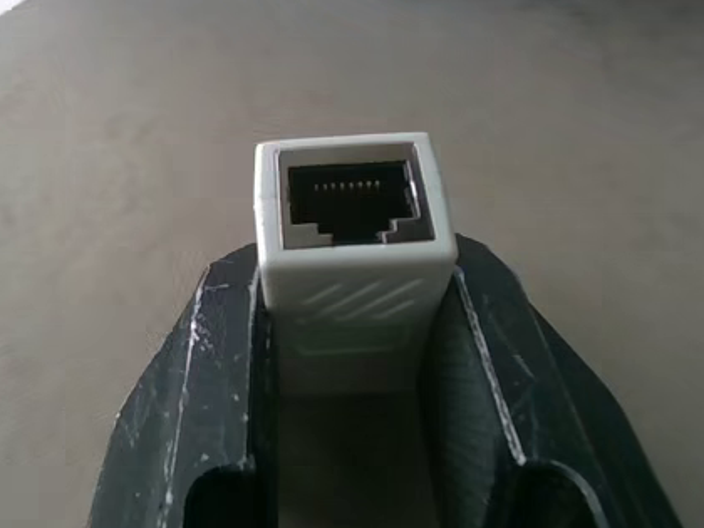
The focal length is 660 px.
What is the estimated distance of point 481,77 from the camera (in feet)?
0.472

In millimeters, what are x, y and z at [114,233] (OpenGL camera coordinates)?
(-41, 5, -111)

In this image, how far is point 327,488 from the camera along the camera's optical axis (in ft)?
0.287

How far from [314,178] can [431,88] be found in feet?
0.232

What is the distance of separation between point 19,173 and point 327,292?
76mm

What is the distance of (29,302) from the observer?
4.00 inches

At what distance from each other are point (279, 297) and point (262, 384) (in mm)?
11

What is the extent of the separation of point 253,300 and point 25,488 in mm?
43

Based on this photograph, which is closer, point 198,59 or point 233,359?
point 233,359

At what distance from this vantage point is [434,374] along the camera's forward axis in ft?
0.265

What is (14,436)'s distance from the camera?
0.292 feet

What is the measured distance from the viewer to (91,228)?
11.1 cm

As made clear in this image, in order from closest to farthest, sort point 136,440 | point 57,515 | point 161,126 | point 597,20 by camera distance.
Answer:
point 136,440 < point 57,515 < point 161,126 < point 597,20

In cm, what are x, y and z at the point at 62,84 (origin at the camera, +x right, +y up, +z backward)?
(-6.0, 3.8, -13.1)

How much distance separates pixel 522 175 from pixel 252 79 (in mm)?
58

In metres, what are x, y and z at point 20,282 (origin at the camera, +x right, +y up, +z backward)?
(-0.054, -0.003, -0.103)

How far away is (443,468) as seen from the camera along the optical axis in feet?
0.249

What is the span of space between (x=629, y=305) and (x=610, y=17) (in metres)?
0.084

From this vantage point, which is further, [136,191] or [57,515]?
[136,191]

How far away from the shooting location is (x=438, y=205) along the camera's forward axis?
74 millimetres

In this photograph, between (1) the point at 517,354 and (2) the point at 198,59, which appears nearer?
(1) the point at 517,354

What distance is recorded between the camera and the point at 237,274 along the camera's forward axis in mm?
79

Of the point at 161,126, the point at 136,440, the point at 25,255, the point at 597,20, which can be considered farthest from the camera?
the point at 597,20
